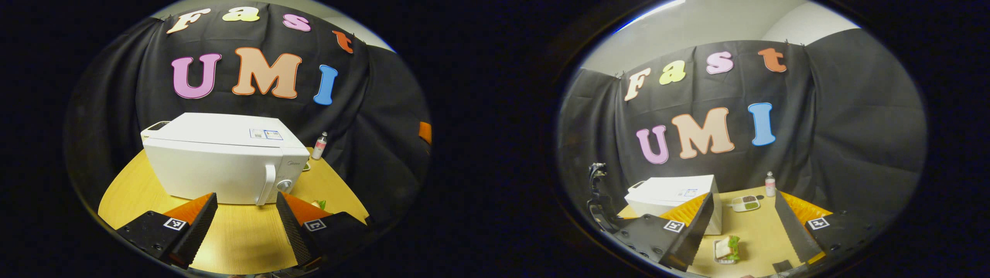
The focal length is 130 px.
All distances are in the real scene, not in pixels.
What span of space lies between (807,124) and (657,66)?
120.5 cm

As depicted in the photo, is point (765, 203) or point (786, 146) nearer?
point (765, 203)

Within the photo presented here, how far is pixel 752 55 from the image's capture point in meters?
0.671

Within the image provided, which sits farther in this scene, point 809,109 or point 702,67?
point 809,109

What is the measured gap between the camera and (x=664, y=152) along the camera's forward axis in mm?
675

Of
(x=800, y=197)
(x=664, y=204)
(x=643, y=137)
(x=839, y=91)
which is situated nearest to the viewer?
(x=664, y=204)

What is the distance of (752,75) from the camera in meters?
0.689

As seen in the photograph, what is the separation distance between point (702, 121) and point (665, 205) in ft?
1.775

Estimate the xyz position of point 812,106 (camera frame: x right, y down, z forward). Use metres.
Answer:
(0.488, -0.284, 0.727)

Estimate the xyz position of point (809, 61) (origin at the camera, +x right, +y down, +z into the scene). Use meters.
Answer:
(0.541, -0.743, 0.670)

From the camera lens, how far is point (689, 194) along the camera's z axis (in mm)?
413

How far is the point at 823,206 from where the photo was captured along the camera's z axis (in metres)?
0.685

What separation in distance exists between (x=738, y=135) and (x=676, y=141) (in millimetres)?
384

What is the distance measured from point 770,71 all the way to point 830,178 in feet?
3.023

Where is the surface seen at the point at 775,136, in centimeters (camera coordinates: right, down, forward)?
(21.1, -3.6, 76.2)

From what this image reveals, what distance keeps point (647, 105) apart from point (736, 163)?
0.747 meters

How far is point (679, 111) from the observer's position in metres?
0.665

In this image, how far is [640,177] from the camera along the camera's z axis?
0.651m

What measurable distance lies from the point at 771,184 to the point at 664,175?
0.705 meters

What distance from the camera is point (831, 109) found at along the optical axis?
1.979 ft

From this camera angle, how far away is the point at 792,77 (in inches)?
28.26

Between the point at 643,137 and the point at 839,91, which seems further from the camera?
the point at 643,137

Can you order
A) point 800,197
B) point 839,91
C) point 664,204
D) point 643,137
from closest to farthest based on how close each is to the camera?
point 664,204, point 839,91, point 643,137, point 800,197
